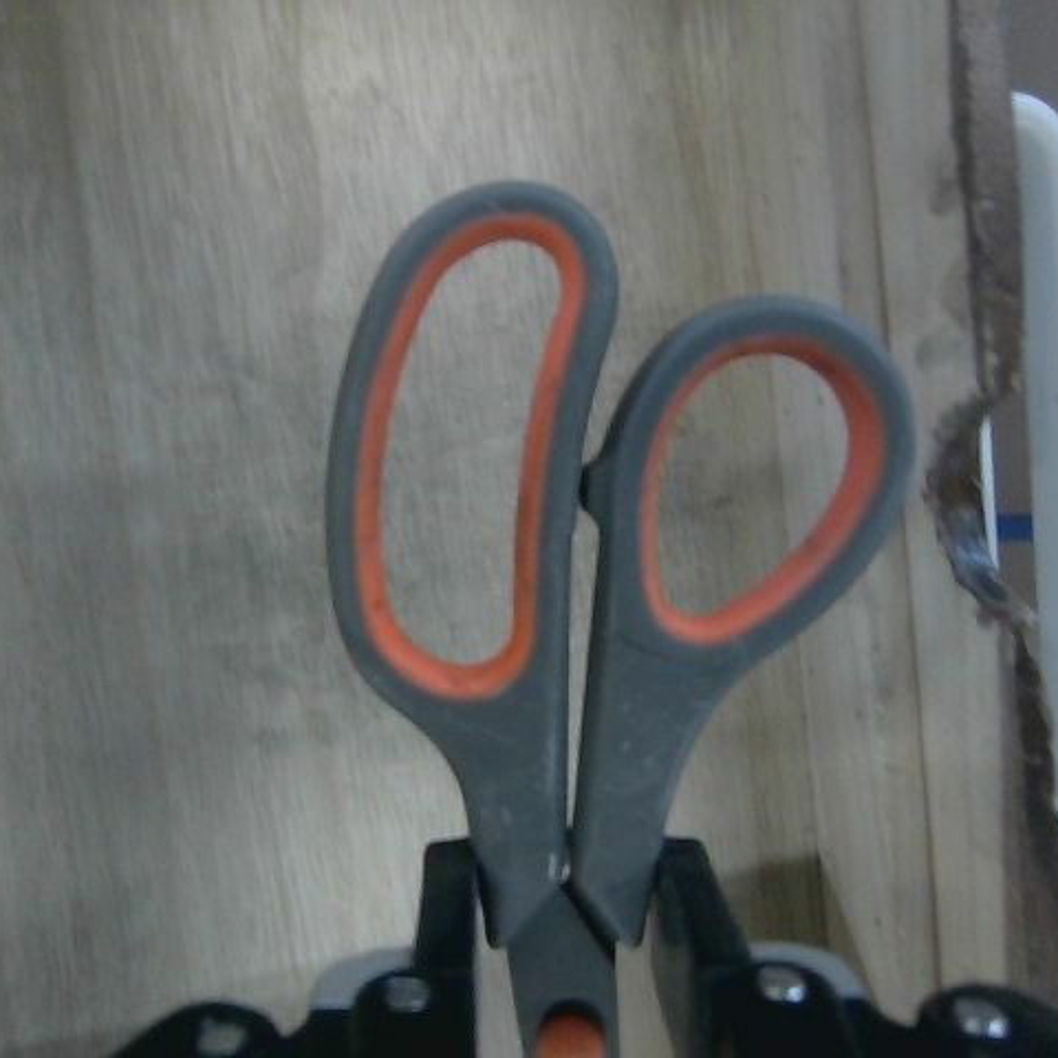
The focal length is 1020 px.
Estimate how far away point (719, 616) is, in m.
0.142
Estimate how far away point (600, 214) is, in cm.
23.8
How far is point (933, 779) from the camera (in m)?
0.227
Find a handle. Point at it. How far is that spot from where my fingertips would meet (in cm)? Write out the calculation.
Where the fingertips would meet: pixel (563, 901), depth ≈ 16.0 cm
Handle: pixel (494, 715), depth ≈ 14.0 cm
Forward = object depth − fingertip depth = 14.0 − 16.0 = -2.0 cm
Right of the fingertips ≈ -1.1 cm
Down from the fingertips ≈ -3.3 cm
Distance = √(forward² + right² + down²) = √((-2.0)² + (-1.1)² + (-3.3)²) = 4.0 cm
